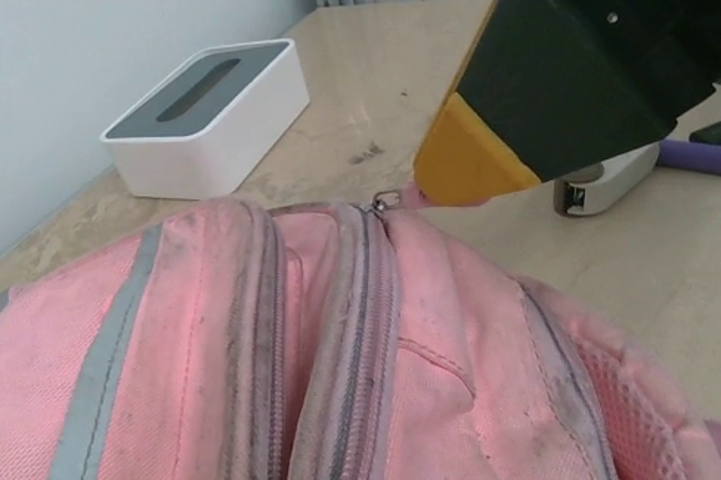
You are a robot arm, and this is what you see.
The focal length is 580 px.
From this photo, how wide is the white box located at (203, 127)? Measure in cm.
20.1 cm
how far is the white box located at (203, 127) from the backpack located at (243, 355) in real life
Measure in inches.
13.8 in
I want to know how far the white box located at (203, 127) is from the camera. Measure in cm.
45.9 cm
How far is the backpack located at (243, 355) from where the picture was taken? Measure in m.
0.153 m
